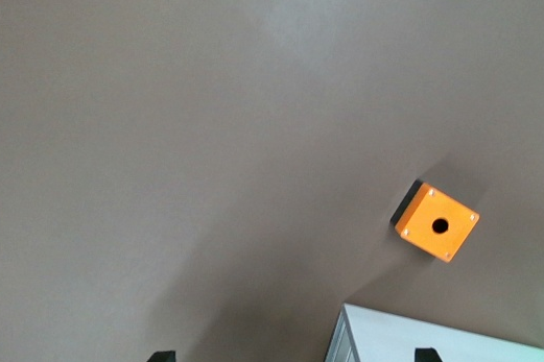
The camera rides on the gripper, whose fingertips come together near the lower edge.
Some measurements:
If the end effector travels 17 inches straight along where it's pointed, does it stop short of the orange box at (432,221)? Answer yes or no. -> no
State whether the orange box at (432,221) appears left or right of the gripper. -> right
